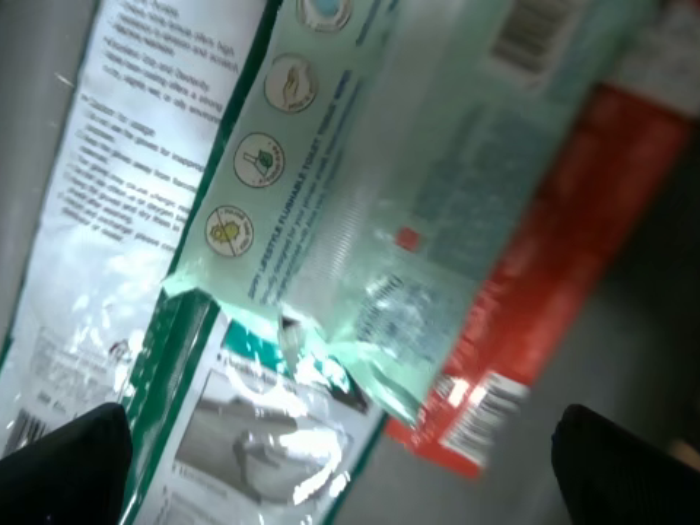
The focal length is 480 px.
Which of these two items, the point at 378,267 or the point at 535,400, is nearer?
the point at 378,267

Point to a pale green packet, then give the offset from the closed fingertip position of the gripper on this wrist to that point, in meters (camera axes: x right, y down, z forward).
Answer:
(451, 219), offset (0.028, -0.044, 0.019)

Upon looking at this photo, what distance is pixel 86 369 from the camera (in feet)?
0.53

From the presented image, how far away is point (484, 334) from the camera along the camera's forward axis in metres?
0.13

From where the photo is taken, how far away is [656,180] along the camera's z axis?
12.1cm

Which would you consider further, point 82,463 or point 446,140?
point 446,140

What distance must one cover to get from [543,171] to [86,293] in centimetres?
14.4

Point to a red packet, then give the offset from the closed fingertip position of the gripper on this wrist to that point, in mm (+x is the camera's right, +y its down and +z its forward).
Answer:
[554, 276], offset (58, -30, 32)

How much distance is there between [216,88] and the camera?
0.439ft

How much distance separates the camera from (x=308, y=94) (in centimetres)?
11.3

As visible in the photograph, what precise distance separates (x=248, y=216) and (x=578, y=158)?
82 millimetres

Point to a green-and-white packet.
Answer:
[247, 423]

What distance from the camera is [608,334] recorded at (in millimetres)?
133

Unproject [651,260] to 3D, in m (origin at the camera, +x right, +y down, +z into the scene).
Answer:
(0.080, -0.001, 0.127)

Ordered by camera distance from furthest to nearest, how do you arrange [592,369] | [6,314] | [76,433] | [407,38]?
[6,314] > [592,369] > [407,38] > [76,433]

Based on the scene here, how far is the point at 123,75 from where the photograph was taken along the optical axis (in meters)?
0.14

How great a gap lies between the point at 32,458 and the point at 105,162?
0.335ft

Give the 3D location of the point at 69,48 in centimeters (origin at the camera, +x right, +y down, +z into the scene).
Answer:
(-8.8, -6.7, 14.4)

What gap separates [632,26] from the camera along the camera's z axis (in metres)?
0.11

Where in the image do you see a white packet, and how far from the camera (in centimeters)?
(115,190), 14.6 centimeters

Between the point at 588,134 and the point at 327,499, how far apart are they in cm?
13.4
